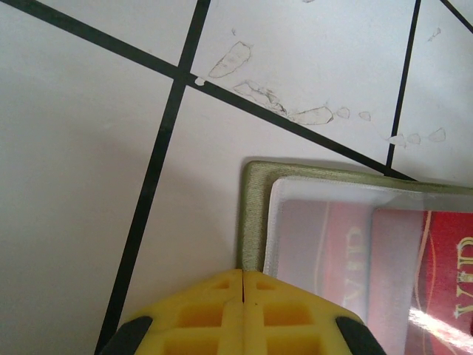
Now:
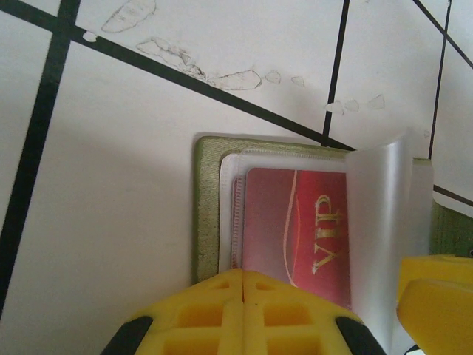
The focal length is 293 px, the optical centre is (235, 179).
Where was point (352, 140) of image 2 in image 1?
[412, 171]
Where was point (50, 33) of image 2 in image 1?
[172, 80]
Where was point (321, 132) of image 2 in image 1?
[384, 162]
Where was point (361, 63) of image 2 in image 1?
[423, 97]
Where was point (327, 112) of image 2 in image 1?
[391, 145]
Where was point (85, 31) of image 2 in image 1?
[196, 77]
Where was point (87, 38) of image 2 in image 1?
[198, 82]
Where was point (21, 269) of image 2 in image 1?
[137, 273]
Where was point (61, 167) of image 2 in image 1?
[172, 189]
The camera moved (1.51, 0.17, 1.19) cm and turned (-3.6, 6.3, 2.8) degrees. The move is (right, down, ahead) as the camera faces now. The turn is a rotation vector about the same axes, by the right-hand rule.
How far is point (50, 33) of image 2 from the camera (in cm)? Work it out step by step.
Same point in image 1: (172, 80)
Lens distortion: small
Without the rotation = (172, 80) rotated by (3.6, -6.3, -2.8) degrees = (130, 60)
Parallax in x = 130 - 50 = 80 px
Pixels from centre = 130 - 235 = -105 px
Depth = (focal length * move right - pixels from centre * move ahead) / parallax = (293 * 1.51 - (-105) * 1.19) / 80 = (442.43 - (-124.95)) / 80 = 567.38 / 80 = 7.1 cm
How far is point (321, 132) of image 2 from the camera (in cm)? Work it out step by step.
Same point in image 1: (384, 162)
Lens distortion: small
Without the rotation = (384, 162) rotated by (3.6, -6.3, -2.8) degrees = (345, 138)
Parallax in x = 345 - 321 = 24 px
Pixels from centre = 345 - 235 = 110 px
Depth = (focal length * move right - pixels from centre * move ahead) / parallax = (293 * 1.51 - 110 * 1.19) / 24 = (442.43 - 130.9) / 24 = 311.53 / 24 = 13.0 cm
